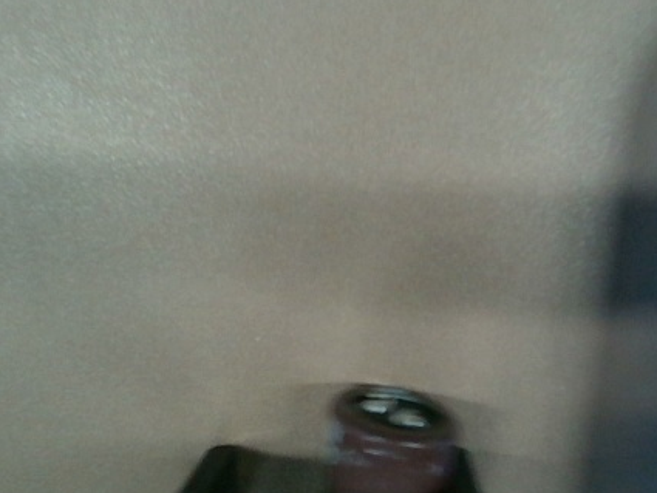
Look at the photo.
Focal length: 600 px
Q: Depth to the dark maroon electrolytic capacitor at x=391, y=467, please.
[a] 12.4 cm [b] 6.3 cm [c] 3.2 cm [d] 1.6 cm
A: [a]
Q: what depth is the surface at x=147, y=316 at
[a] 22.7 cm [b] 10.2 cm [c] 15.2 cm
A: [c]
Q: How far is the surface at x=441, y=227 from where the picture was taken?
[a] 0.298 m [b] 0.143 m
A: [b]
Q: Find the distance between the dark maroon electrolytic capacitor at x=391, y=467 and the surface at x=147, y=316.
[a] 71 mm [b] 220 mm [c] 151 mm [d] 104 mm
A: [a]
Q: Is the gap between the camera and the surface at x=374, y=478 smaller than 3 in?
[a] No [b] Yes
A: [a]
